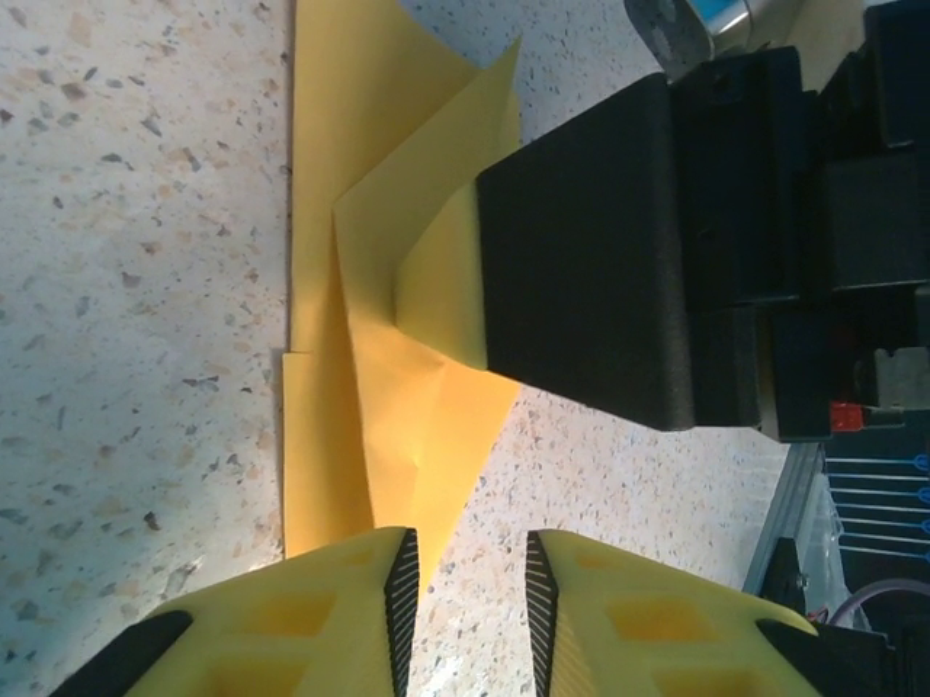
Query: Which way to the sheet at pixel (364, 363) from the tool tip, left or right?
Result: From what I can see, left.
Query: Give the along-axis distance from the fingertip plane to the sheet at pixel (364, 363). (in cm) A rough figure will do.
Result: Close to 5 cm.
